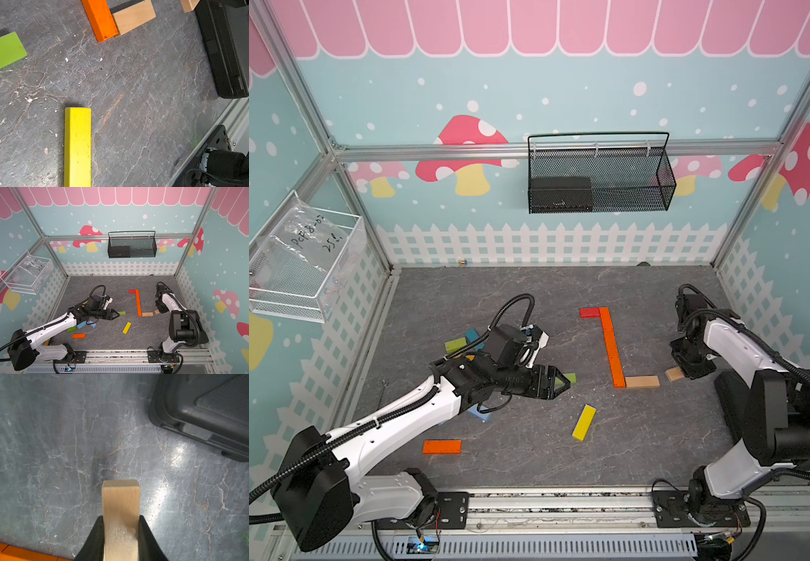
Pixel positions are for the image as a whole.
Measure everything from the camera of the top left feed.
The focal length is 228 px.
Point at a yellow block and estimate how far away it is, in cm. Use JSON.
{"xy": [77, 150], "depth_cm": 25.6}
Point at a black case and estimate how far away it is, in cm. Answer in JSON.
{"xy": [232, 49], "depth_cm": 44.6}
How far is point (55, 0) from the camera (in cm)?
27.0
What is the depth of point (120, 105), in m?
0.320
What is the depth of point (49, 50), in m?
0.259
